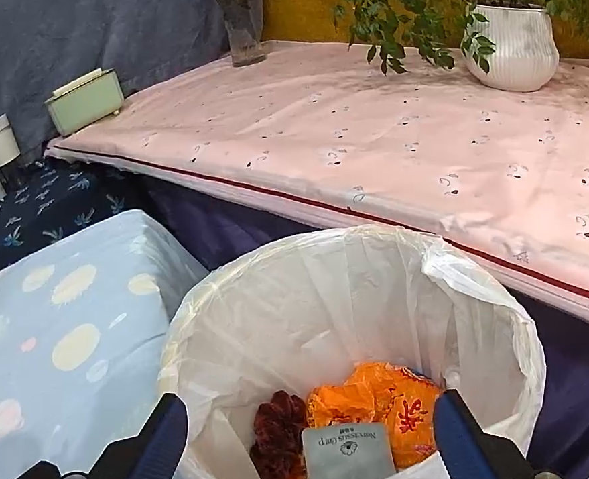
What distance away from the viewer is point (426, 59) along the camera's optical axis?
60.3 cm

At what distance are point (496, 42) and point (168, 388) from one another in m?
0.602

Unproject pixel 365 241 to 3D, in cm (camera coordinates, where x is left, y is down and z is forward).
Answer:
(-6.0, 0.1, 34.8)

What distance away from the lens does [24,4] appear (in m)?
0.786

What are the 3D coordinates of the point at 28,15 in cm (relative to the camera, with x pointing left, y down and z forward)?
(69.3, -61.4, 80.9)

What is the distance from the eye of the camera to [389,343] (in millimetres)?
390

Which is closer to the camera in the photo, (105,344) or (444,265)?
(444,265)

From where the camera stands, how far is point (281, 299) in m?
0.369

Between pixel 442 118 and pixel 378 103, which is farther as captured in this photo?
pixel 378 103

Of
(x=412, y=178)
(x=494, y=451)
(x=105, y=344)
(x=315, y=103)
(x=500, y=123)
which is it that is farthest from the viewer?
(x=315, y=103)

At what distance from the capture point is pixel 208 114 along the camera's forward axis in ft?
2.317

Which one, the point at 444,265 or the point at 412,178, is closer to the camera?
the point at 444,265

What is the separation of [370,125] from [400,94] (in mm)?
134

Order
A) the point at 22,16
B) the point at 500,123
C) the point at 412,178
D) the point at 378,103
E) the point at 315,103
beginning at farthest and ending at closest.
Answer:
the point at 22,16 → the point at 315,103 → the point at 378,103 → the point at 500,123 → the point at 412,178

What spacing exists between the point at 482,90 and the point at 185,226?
2.153 ft

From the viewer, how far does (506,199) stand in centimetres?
31.1

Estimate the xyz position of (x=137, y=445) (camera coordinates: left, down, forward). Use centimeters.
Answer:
(3.7, 4.6, 8.2)

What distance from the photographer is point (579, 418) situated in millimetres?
458

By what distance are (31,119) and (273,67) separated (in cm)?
66.6

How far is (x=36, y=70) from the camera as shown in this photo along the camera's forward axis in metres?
0.894

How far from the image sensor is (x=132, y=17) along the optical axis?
1.012 metres

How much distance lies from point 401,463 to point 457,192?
0.782 ft

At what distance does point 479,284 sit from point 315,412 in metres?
0.216
